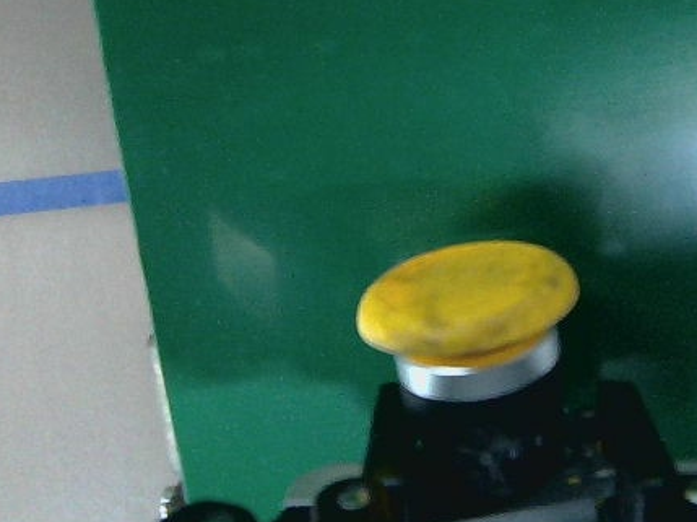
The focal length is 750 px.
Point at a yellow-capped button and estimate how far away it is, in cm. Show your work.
Pixel: (471, 303)
Edges: (359, 304), (572, 304)
Size in the image = 572 - 359 = 213 px
True size ≈ 3.9 cm
Distance = focal length × true size / size in the image = 750 × 3.9 / 213 = 13.7 cm
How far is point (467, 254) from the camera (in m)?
0.14
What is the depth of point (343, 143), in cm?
14.9
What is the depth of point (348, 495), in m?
0.11
